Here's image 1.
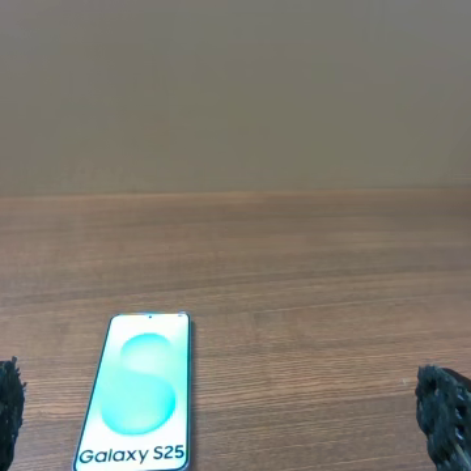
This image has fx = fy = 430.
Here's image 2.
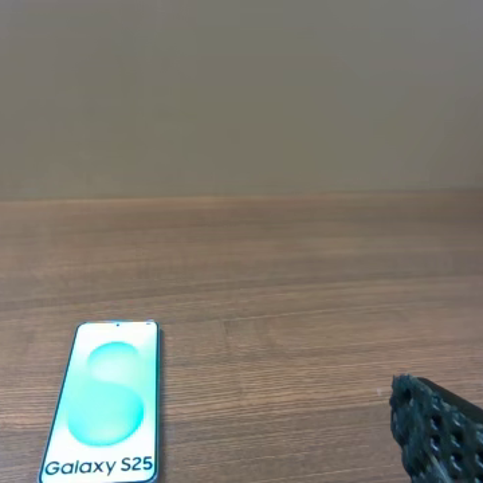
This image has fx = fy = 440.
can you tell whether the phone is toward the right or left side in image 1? Left
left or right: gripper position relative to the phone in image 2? Right
